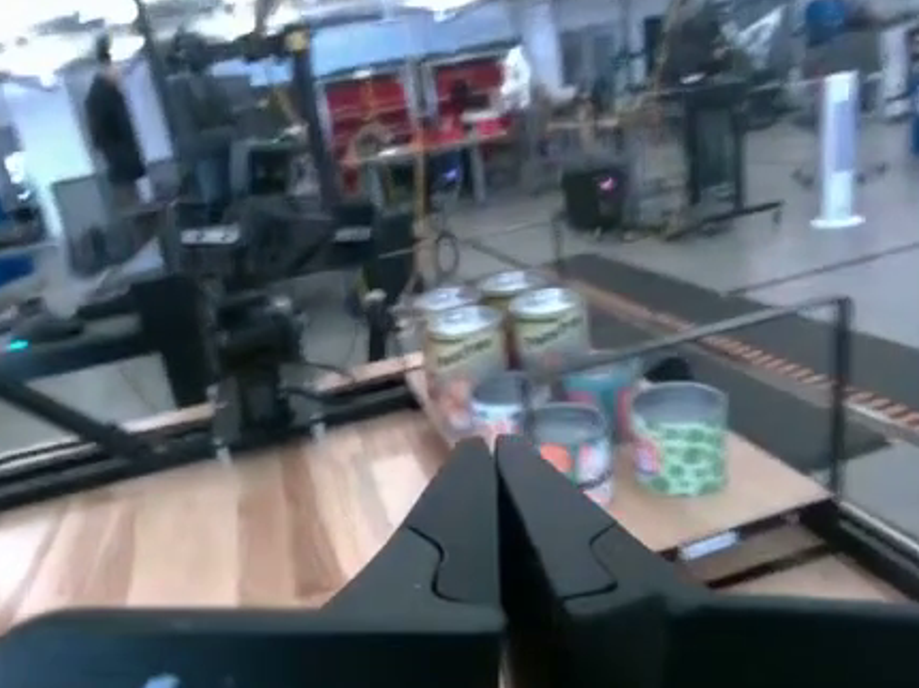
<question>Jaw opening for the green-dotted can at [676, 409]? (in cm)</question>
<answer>Around 5.9cm</answer>
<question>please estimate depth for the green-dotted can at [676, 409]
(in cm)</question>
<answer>Around 47.8cm</answer>
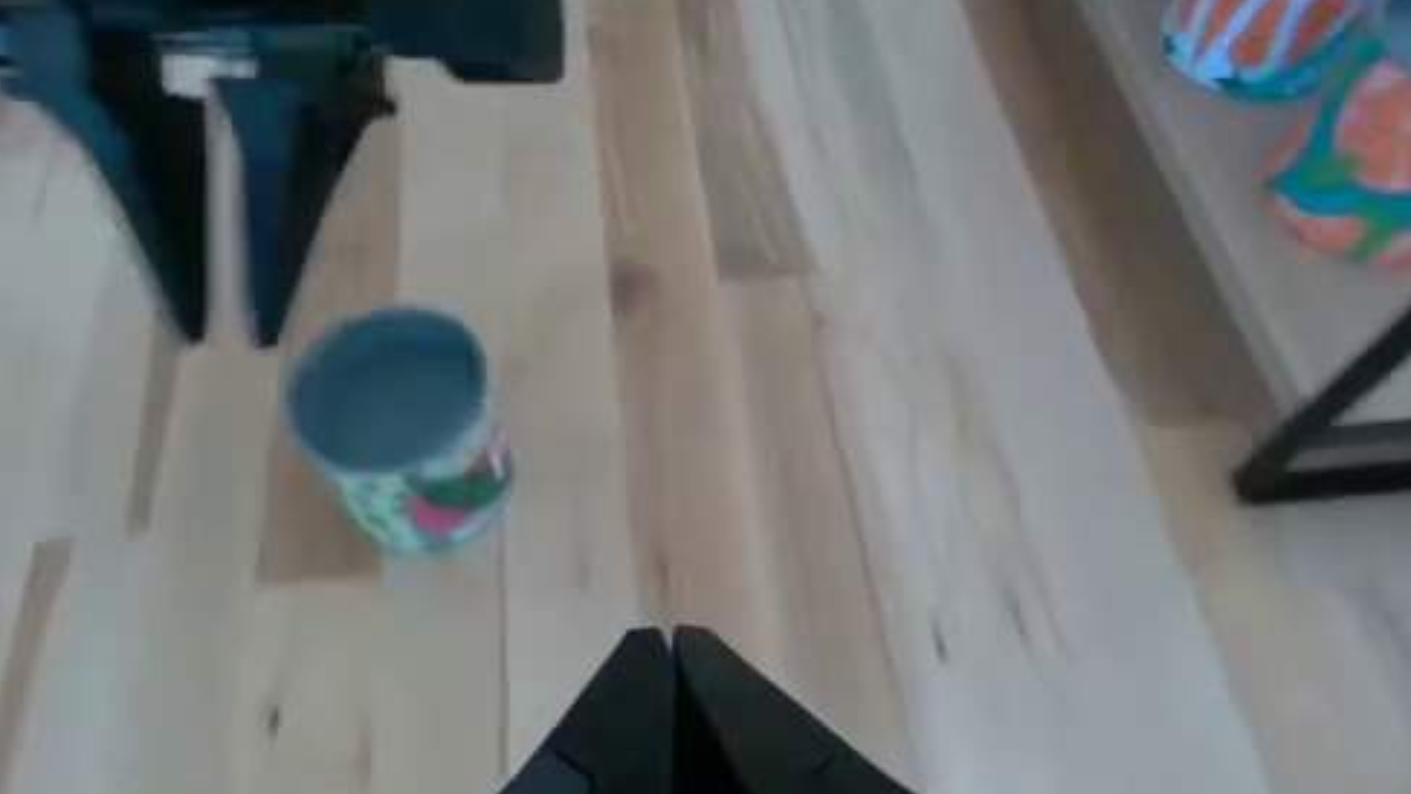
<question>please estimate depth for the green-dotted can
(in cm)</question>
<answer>Around 29.1cm</answer>
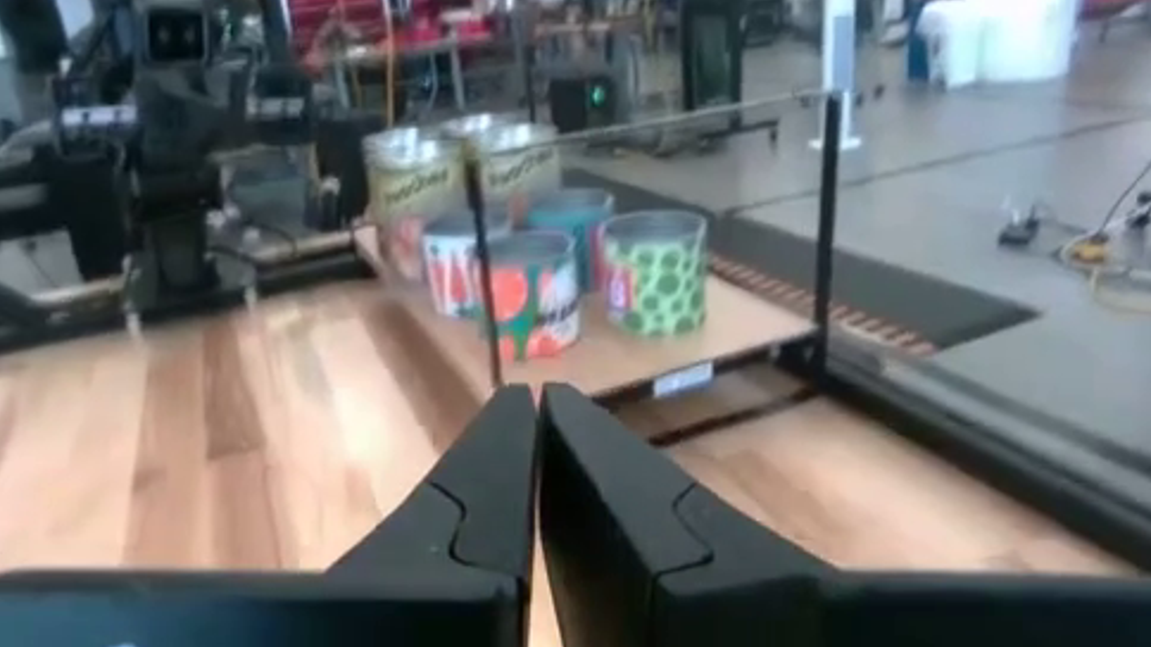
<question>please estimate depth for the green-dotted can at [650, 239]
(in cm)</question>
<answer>Around 45.9cm</answer>
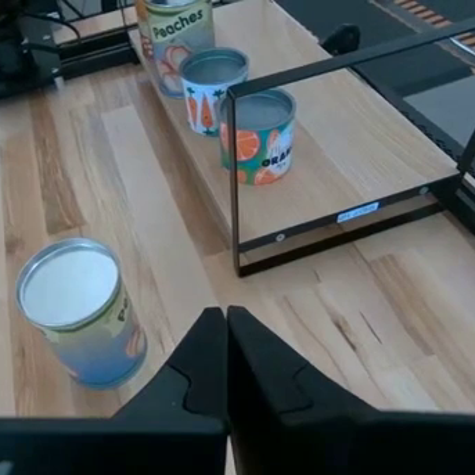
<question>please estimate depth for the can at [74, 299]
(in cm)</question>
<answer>Around 28.1cm</answer>
